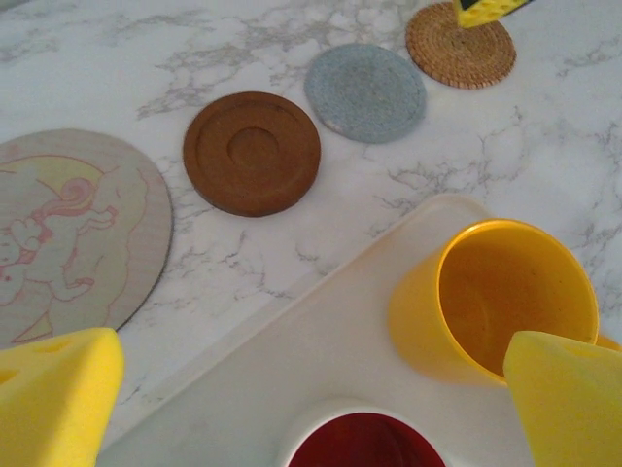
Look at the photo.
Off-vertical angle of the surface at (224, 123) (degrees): 90
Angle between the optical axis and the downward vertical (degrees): 21
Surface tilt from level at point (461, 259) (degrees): 86
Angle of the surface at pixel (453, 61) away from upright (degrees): 89
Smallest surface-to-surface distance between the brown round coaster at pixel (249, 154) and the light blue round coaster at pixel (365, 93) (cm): 1.3
